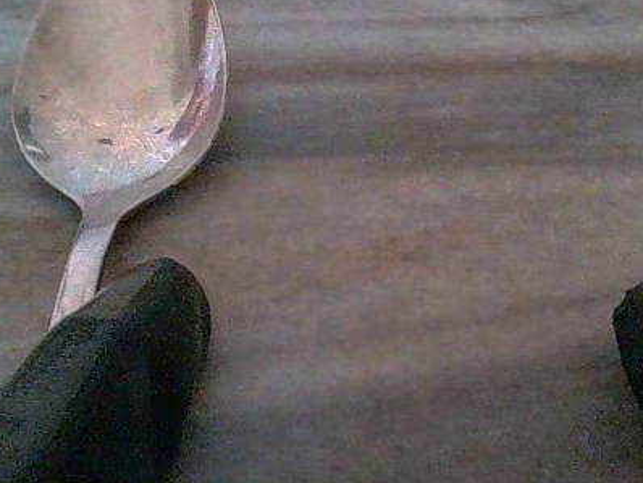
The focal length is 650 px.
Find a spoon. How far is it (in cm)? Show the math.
Pixel: (120, 88)
Edge pixels: (17, 137), (224, 99)
Span in pixels = √((224 − 17)² + (137 − 99)²) = 210 px
Actual span ≈ 3.7 cm
Depth = focal length × actual span ÷ span in pixels = 650 × 3.7 ÷ 210 = 11.5 cm
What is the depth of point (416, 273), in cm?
10.6
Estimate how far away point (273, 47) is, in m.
0.143
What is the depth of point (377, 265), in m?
0.107
